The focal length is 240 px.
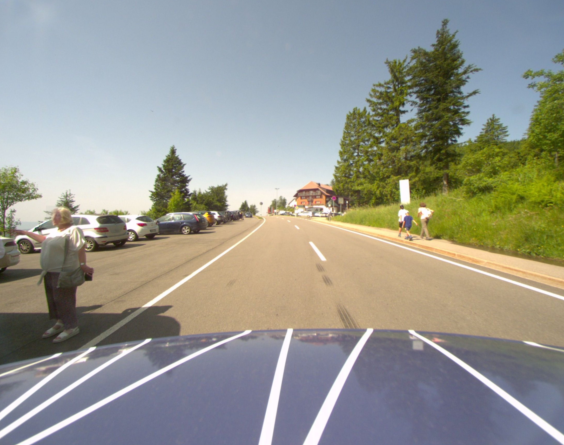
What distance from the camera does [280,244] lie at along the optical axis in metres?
11.2

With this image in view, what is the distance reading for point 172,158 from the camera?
3524 cm

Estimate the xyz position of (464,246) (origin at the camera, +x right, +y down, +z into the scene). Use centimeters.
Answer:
(738, 97, 937)

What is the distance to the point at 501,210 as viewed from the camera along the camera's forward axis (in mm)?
9011

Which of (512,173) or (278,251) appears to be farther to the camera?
(512,173)

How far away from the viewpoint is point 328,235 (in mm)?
14613

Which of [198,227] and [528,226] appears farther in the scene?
[198,227]

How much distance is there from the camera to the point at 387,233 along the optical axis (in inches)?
573

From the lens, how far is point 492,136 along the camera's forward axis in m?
58.9

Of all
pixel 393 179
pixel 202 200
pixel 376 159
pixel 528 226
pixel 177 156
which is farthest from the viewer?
pixel 202 200

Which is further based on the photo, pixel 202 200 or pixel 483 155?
pixel 202 200

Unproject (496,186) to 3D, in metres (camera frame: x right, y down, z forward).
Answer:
(9.62, -1.64, 10.18)

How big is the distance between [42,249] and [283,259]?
5832 mm

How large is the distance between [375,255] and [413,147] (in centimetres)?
2695

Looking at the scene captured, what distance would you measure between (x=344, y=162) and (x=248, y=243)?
33.8 meters

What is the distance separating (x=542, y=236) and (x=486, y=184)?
4709 mm

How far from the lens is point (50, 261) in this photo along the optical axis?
3066 mm

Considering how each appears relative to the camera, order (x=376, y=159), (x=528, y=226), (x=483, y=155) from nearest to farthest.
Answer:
(x=528, y=226), (x=483, y=155), (x=376, y=159)

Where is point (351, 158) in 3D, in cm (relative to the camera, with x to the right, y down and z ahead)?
(1217, -1115, 4030)

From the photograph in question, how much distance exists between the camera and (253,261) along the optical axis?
7.82m

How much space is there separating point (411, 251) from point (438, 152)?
86.4 ft

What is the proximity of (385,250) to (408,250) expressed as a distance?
2.65 ft

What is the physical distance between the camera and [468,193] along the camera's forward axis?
42.0 feet
